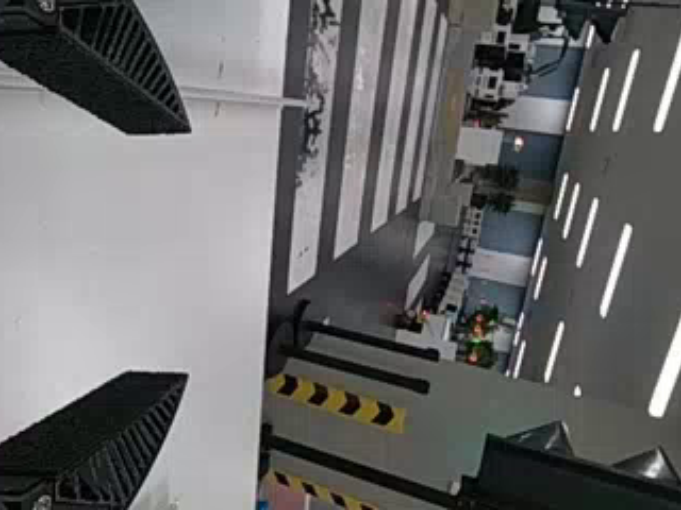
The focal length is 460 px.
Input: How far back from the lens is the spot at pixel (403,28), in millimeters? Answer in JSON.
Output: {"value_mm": 3761}
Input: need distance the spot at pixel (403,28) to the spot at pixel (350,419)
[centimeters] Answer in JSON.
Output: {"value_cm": 307}
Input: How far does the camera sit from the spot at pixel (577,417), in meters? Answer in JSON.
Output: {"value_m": 2.63}
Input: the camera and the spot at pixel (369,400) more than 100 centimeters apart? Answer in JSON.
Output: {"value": true}
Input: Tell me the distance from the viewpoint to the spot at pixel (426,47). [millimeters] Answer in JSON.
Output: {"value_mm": 4777}
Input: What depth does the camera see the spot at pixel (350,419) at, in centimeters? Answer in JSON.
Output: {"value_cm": 255}
